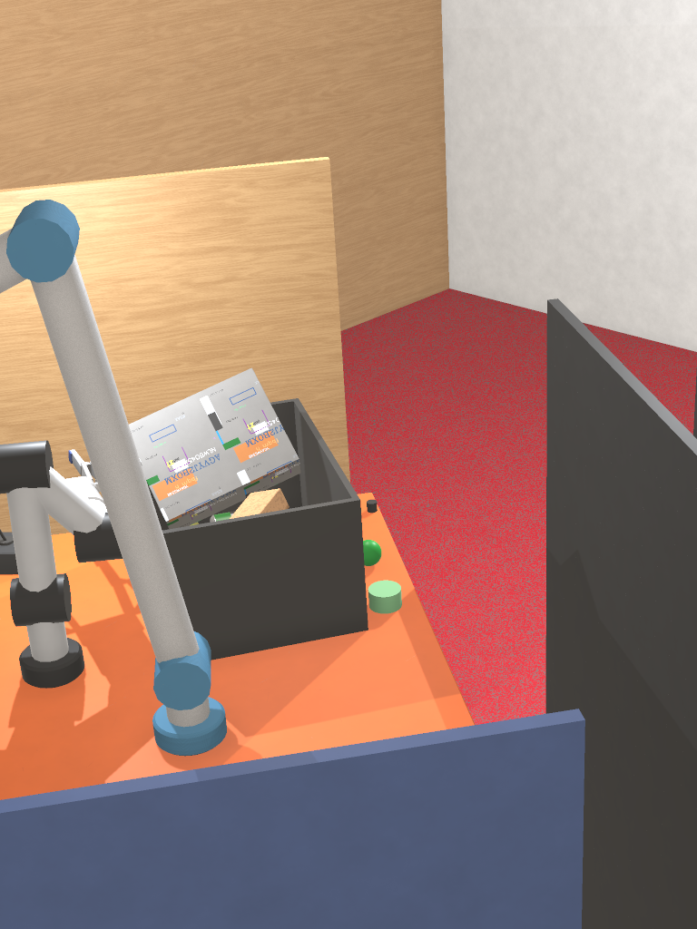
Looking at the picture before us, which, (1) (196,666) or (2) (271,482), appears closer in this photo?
(1) (196,666)

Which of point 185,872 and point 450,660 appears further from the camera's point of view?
point 450,660

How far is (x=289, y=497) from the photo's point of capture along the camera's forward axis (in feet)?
8.072

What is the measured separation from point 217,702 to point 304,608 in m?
0.227

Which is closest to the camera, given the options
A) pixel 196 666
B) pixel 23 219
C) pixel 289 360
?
pixel 23 219

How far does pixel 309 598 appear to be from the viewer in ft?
6.867

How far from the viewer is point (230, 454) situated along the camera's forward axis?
86.36 inches

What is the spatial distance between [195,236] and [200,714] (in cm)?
105.3

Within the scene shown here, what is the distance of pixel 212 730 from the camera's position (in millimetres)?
1885

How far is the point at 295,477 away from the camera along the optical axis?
2447mm

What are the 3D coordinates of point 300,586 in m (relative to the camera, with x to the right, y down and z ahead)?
(-0.069, 0.178, 2.081)

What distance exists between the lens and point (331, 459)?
2.174 m

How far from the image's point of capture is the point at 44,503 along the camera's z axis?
198.0 cm

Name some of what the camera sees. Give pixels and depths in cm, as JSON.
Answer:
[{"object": "ball", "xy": [371, 552], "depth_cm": 229.1}]

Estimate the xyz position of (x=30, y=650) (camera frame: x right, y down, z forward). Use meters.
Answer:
(-0.464, 0.271, 2.082)

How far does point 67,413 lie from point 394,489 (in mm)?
2026

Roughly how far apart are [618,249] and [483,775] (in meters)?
4.463

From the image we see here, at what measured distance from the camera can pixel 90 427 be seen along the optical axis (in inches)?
66.84
